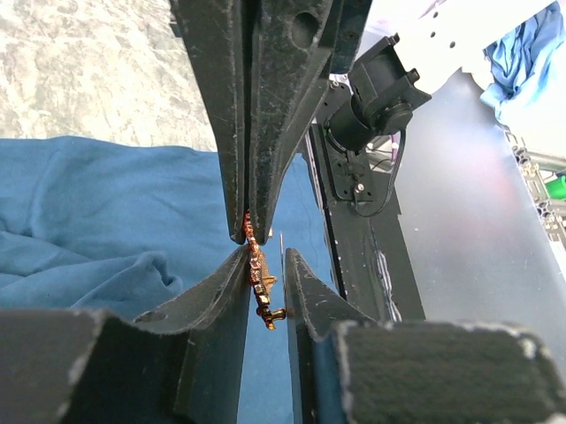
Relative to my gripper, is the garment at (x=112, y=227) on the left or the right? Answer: left
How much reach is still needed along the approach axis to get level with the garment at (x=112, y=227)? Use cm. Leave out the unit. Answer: 10.9
